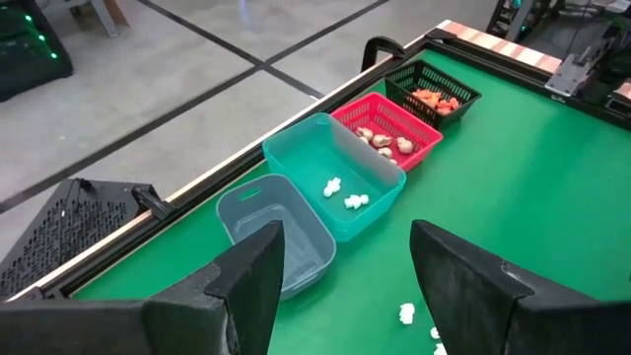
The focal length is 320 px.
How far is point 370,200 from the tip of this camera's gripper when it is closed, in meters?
0.379

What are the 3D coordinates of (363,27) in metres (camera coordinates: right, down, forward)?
(0.380, -1.310, 2.715)

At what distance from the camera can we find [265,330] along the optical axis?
84 mm

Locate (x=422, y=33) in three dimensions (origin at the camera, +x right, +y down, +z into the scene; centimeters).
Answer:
(86.9, -123.8, 266.4)

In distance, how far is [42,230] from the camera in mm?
743

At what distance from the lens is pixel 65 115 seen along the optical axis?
74.75 inches

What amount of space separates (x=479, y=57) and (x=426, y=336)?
66.8 centimetres

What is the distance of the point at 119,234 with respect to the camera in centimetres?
42.2

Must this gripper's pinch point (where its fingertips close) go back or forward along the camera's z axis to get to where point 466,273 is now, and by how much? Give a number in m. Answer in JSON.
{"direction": "back", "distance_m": 0.037}

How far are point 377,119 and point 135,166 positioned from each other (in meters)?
1.494

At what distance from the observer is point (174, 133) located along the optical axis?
1808 millimetres

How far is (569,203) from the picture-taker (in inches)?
19.51

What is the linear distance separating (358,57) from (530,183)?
208.5 centimetres

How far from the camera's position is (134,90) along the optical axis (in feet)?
6.795

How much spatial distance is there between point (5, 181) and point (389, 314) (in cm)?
201.9

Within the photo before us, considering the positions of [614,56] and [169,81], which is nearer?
[614,56]

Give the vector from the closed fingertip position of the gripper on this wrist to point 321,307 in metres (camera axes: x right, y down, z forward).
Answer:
(-0.006, 0.133, 0.275)

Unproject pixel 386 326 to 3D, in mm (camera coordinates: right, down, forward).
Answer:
(80, 171, 373)

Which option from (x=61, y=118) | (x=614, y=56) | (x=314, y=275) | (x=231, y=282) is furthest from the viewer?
(x=61, y=118)

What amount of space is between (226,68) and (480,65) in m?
1.909

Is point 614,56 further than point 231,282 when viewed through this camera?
Yes

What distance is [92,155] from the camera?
1.691 metres

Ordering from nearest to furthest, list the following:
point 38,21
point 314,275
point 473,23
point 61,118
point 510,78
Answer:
1. point 314,275
2. point 510,78
3. point 61,118
4. point 38,21
5. point 473,23

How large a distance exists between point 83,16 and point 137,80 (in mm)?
1236

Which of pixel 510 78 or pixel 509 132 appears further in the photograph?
pixel 510 78

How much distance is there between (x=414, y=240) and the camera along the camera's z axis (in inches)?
4.09

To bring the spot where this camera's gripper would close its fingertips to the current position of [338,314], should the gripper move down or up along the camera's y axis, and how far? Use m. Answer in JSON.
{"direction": "down", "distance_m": 0.140}
